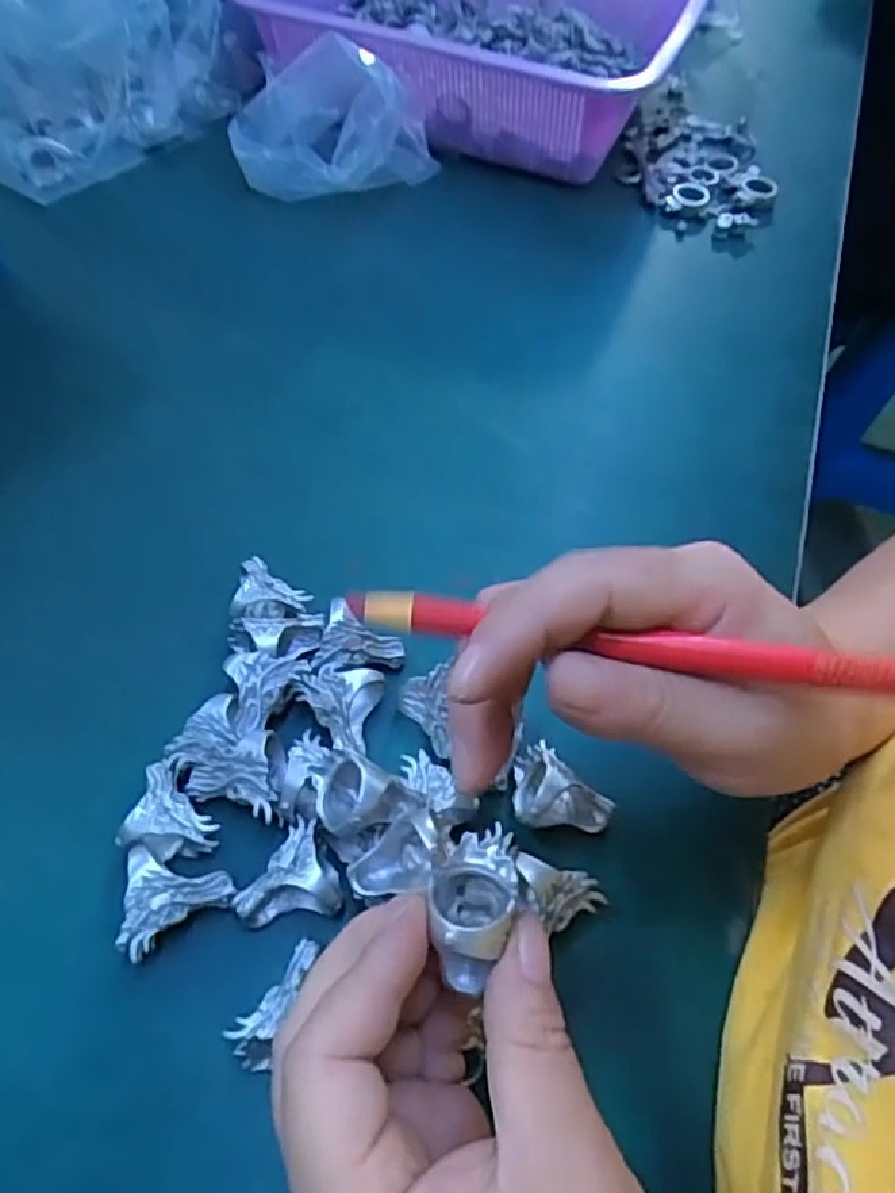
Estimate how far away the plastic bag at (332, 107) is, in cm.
51.0
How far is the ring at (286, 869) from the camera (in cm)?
27.9
